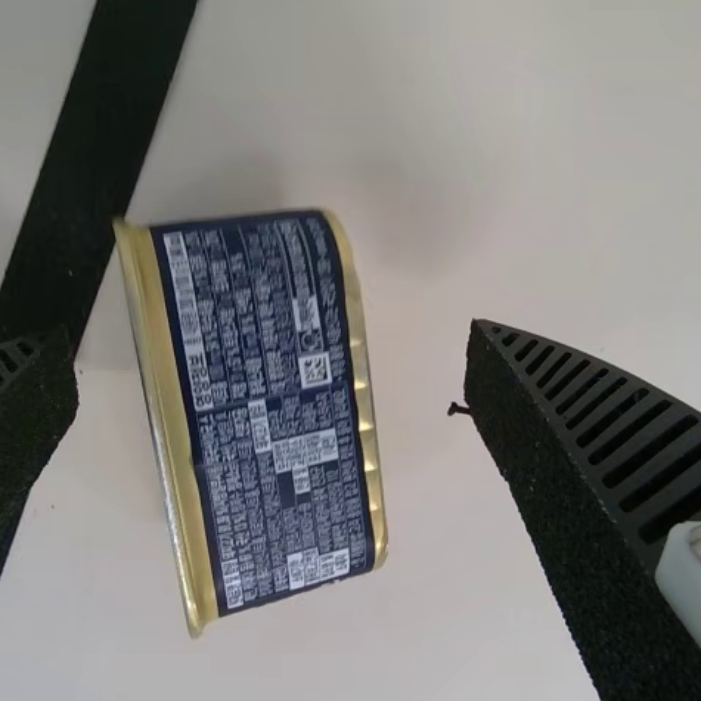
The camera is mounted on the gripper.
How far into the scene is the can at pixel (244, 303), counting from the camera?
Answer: 4.7 inches
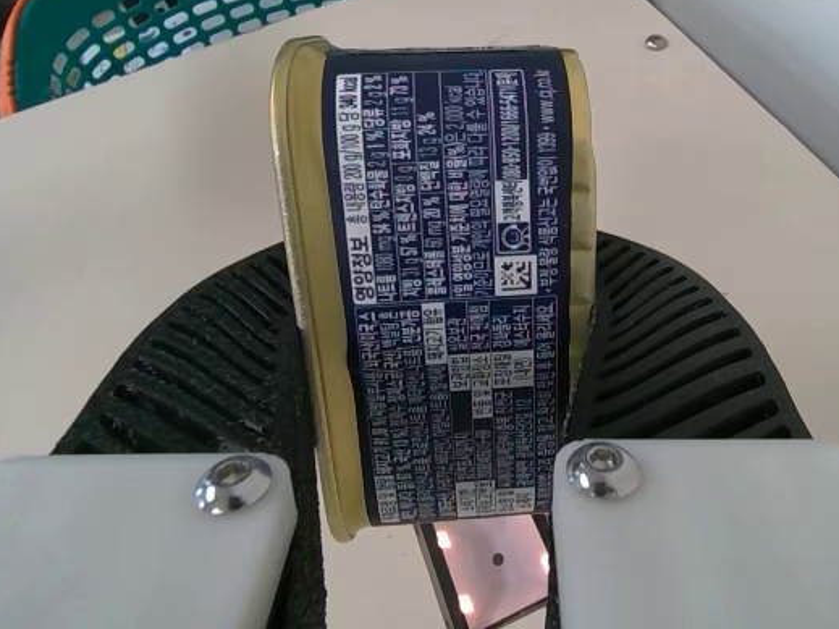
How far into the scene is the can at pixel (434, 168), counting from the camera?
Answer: 3.6 inches
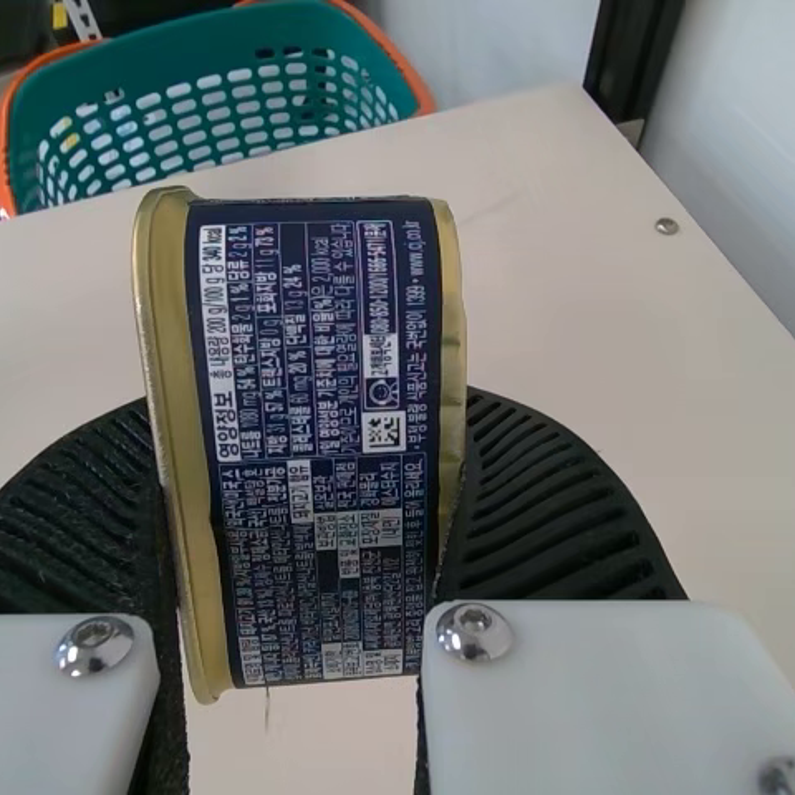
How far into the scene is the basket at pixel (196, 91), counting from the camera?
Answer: 28.1 inches
